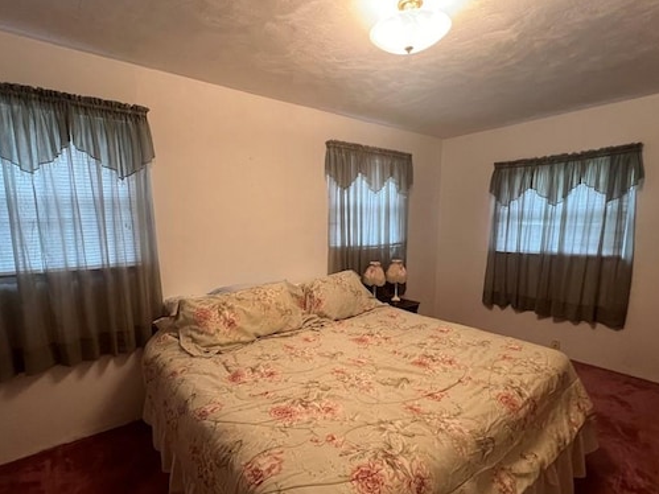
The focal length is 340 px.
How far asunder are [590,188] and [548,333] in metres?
1.39

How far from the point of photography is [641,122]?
2.87 meters

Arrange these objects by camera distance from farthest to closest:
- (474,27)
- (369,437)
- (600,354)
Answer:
(600,354)
(474,27)
(369,437)

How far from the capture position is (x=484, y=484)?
1.14 meters

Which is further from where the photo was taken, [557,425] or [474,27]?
[474,27]

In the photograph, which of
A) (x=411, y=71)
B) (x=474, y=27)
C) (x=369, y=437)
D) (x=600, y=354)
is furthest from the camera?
(x=600, y=354)

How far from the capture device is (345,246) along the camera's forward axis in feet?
10.5

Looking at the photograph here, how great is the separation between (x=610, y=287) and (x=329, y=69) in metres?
2.91

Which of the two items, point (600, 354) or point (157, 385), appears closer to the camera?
point (157, 385)

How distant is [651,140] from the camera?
2.83 m

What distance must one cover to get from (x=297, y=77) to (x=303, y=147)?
2.12 ft

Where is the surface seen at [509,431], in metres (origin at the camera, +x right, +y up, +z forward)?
(0.67, -0.70, 1.26)

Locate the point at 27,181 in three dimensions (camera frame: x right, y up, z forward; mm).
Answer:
(-1597, 338, 1740)

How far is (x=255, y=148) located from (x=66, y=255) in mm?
1460

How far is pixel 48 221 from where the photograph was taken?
70.7 inches

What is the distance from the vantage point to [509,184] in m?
3.57

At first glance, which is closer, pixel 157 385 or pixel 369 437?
pixel 369 437

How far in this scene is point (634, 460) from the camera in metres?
1.86

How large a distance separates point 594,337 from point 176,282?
11.8 ft

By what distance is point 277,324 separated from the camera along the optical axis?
2.13m

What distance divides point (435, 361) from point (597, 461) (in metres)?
1.15

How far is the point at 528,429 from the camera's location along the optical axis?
4.53ft

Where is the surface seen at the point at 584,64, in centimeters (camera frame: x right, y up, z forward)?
(157, 112, 227)
